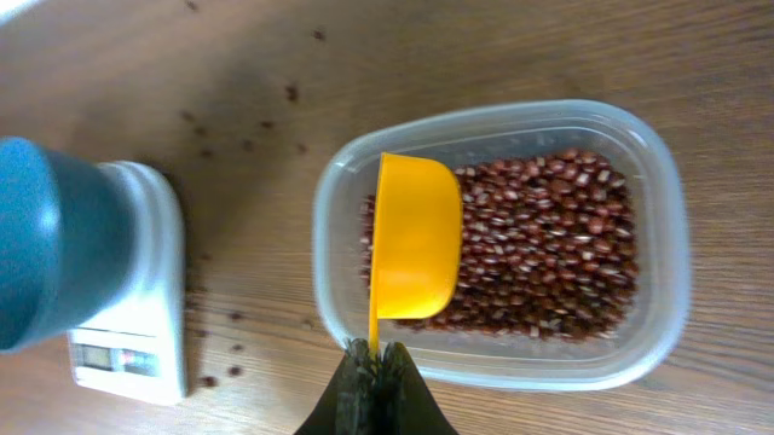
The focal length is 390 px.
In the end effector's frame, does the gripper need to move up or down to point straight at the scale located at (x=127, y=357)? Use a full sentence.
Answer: In gripper coordinates, pointing straight at the scale located at (x=127, y=357) requires the gripper to move down.
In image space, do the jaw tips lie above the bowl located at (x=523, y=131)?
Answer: No.
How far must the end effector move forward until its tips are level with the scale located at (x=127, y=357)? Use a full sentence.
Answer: Along the gripper's pointing direction, the scale located at (x=127, y=357) lies ahead of the fingertips by 20.3 cm.
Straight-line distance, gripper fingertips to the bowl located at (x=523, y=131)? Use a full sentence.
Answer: The Euclidean distance from the gripper fingertips to the bowl located at (x=523, y=131) is 12.6 cm.
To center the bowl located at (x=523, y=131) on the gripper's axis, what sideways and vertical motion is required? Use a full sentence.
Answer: The alignment correction needed for the bowl located at (x=523, y=131) in the gripper's frame is 6.2 cm right and 3.3 cm up.
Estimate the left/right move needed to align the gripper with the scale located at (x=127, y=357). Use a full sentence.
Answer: The left-right offset of the scale located at (x=127, y=357) with respect to the end effector is 24.1 cm left.
